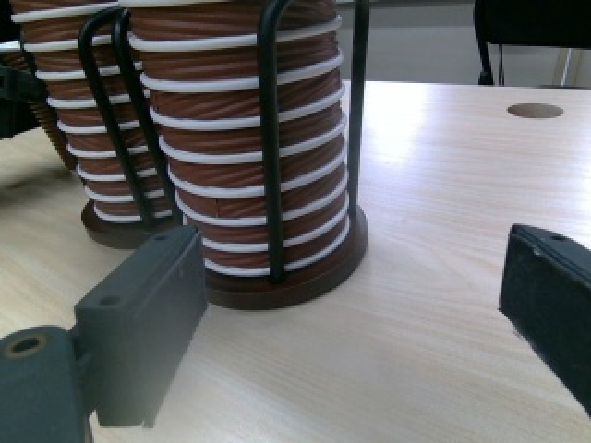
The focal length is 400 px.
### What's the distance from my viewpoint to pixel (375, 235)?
23.3 cm.

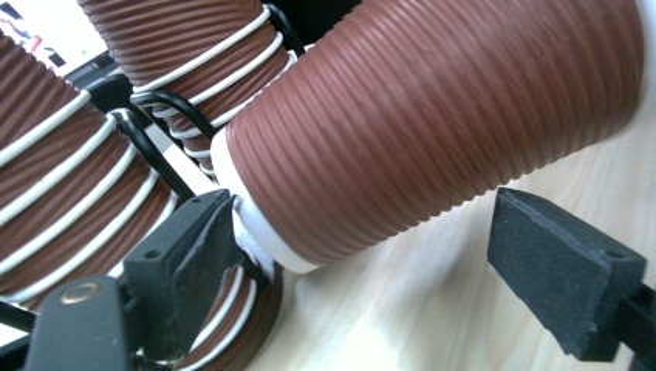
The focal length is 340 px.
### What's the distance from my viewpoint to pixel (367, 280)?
18.9 cm.

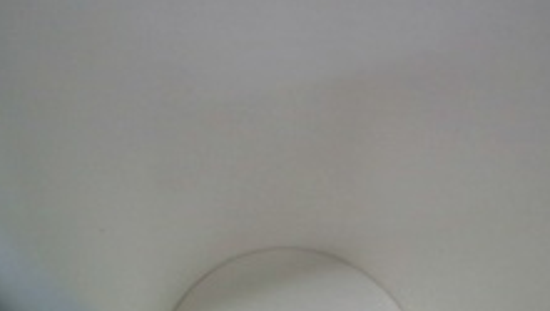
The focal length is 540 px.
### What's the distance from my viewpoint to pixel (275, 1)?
10.8 cm.

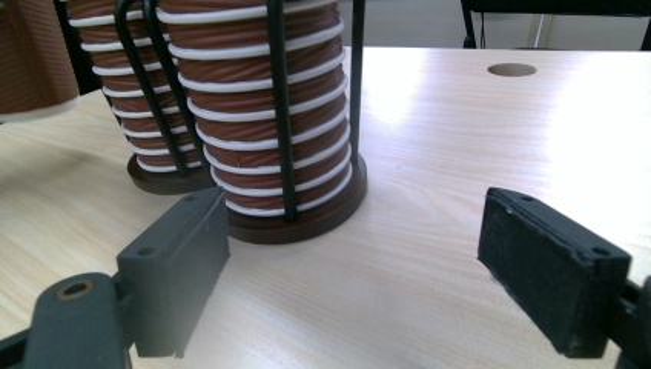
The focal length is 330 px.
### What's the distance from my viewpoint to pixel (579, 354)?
6.8 cm.

